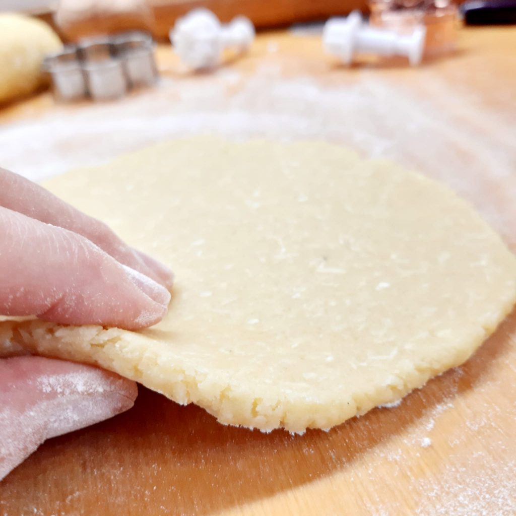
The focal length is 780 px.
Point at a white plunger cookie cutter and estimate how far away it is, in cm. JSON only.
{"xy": [370, 40], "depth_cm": 45.1}
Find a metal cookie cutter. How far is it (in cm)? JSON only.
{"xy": [103, 67], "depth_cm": 43.8}
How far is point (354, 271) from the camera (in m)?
0.284
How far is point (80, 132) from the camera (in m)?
0.404
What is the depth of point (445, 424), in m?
0.257
